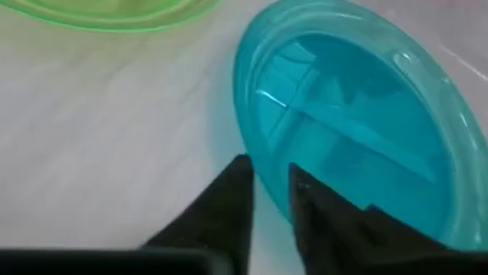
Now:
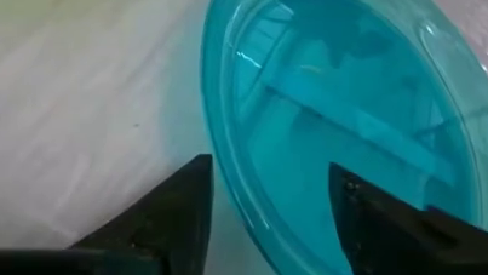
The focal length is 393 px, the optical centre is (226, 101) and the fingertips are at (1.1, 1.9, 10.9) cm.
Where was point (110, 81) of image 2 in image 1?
[168, 110]
